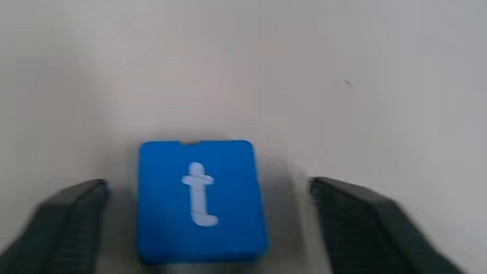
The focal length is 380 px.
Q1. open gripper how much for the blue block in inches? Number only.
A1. 1.2

